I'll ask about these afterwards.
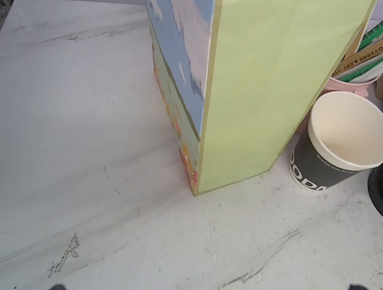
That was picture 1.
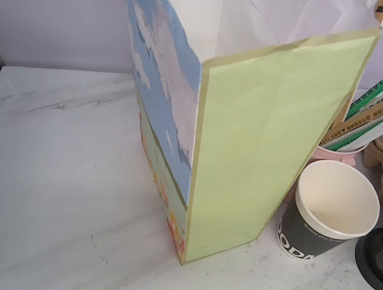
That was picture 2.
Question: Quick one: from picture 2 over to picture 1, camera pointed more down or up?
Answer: down

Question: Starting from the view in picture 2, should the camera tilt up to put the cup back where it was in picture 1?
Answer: no

